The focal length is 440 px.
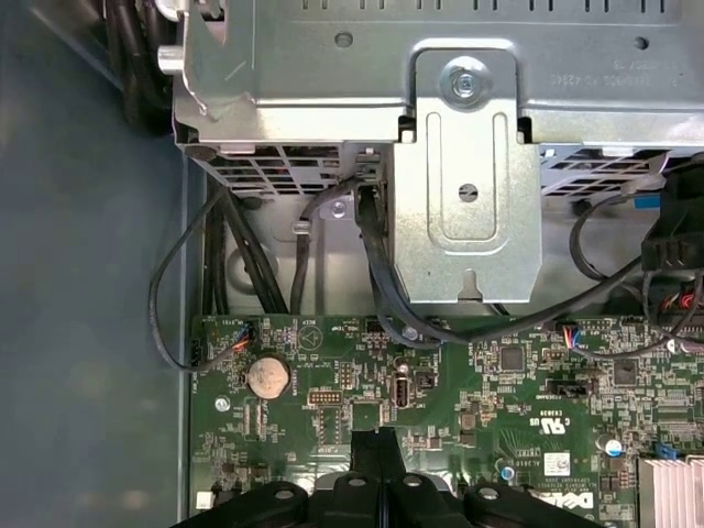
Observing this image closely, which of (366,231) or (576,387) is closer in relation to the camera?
(366,231)

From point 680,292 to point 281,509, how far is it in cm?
22.6

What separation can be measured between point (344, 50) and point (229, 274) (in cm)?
13.7

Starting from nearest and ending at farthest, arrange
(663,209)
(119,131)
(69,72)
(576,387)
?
(69,72) < (119,131) < (663,209) < (576,387)

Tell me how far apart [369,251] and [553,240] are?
13.4cm

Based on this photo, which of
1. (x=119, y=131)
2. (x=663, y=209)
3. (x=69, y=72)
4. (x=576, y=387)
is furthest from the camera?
(x=576, y=387)

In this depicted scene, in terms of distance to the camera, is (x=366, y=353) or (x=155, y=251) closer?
(x=155, y=251)

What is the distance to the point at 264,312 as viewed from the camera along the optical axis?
237 millimetres

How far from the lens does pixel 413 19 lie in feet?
0.471

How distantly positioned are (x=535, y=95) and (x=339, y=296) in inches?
5.31

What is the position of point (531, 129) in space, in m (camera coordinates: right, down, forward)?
(0.061, -0.047, 0.145)

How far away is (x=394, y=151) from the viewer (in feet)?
0.469

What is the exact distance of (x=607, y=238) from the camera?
23.9 cm

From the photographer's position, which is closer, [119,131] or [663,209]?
[119,131]

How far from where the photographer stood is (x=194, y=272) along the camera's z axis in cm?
22.6

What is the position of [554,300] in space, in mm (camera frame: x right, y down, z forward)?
(111, 18, 236)

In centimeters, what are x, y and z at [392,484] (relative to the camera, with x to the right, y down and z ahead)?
(1.0, 5.2, 10.4)

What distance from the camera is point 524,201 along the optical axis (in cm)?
14.2

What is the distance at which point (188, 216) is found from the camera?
21.5cm

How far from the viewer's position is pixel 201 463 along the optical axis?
217mm

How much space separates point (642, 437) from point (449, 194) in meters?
0.178

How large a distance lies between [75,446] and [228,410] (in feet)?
0.310

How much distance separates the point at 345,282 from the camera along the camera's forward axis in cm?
23.6
